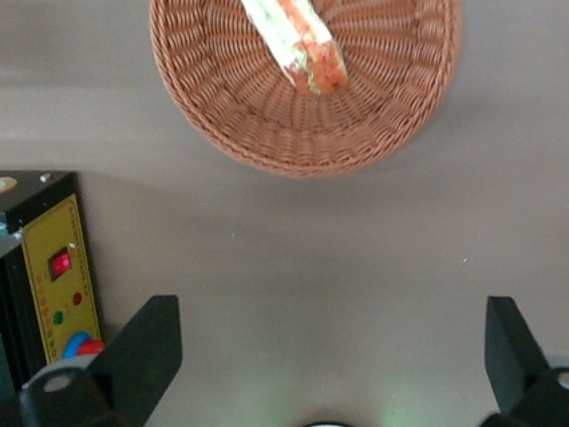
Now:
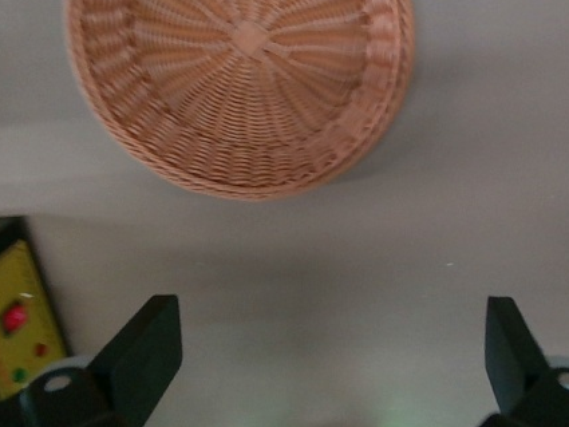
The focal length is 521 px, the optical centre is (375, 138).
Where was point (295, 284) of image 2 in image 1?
[318, 264]
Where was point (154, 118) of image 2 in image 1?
[213, 92]
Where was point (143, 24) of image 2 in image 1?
[215, 7]
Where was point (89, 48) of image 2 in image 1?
[167, 22]
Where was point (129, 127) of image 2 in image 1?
[192, 97]
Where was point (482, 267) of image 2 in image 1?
[495, 266]
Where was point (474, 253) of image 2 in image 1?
[489, 252]
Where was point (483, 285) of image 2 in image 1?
[492, 285]
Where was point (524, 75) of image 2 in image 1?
[553, 90]
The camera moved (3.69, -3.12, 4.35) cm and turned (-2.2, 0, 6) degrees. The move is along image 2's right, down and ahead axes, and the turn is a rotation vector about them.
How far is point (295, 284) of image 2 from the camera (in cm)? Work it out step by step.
In image 1: (318, 264)
Lens distortion: small
With the camera's turn undone = (318, 264) rotated by (2.2, 0, -6) degrees = (331, 248)
Disparity in x = 331 - 295 = 36 px
Pixels from centre = 331 - 375 = -44 px
Depth = (focal length * move right - pixels from centre * move ahead) / disparity = (521 * 3.69 - (-44) * 4.35) / 36 = (1922.49 - (-191.4)) / 36 = 2113.89 / 36 = 58.7 cm
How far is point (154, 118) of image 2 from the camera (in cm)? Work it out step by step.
In image 1: (213, 92)
Lens distortion: small
With the camera's turn undone = (213, 92) rotated by (2.2, 0, -6) degrees = (207, 89)
Disparity in x = 207 - 154 = 53 px
Pixels from centre = 207 - 375 = -168 px
Depth = (focal length * move right - pixels from centre * move ahead) / disparity = (521 * 3.69 - (-168) * 4.35) / 53 = (1922.49 - (-730.8)) / 53 = 2653.29 / 53 = 50.1 cm
